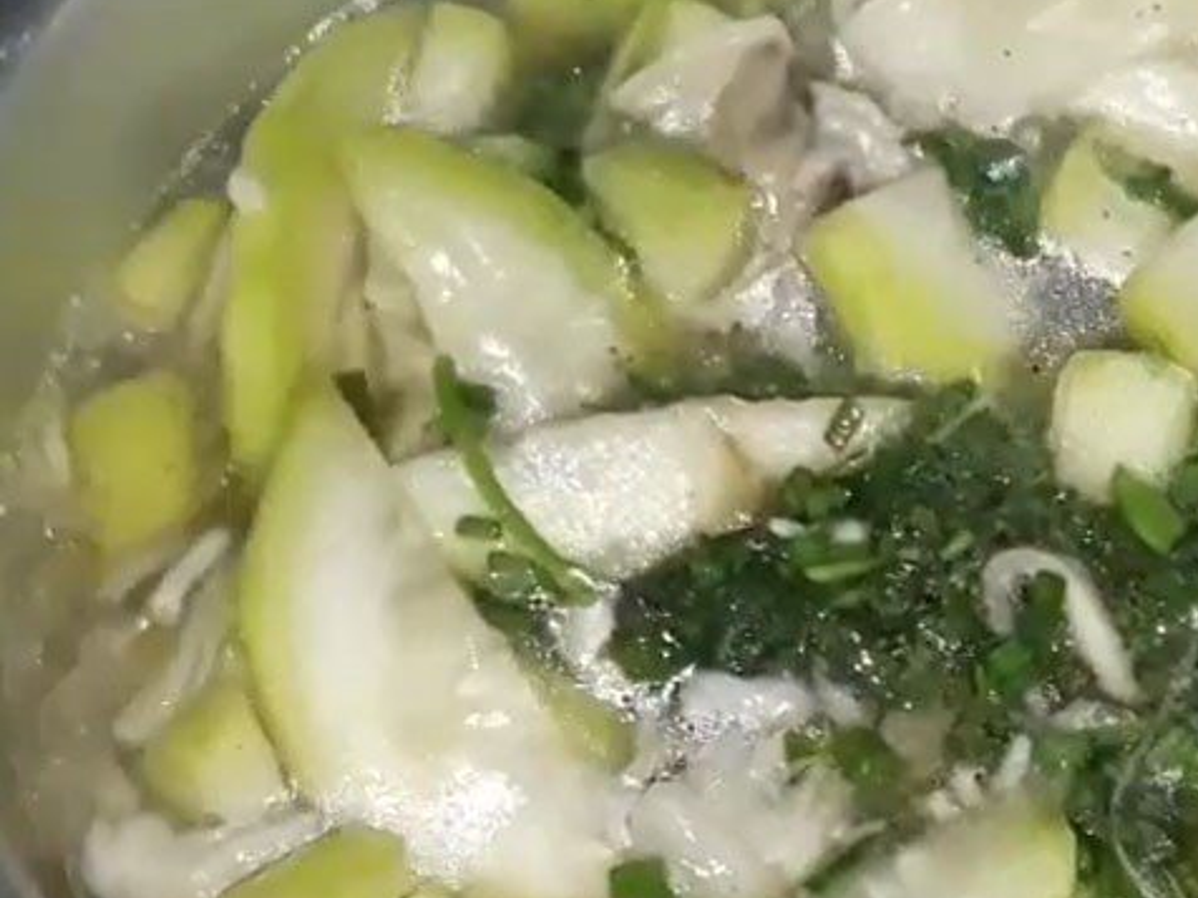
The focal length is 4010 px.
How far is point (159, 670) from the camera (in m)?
0.511
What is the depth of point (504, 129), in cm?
55.8
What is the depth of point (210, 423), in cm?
53.1
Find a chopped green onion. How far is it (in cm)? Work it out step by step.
Pixel: (492, 491)
Edges: (434, 363), (567, 604)
Span in the image = √((567 − 434)² + (604 − 363)²) = 275 px
Physical span ≈ 3.5 cm
Distance from the camera = focal length × physical span ÷ span in the image = 4010 × 3.5 ÷ 275 = 51.0 cm
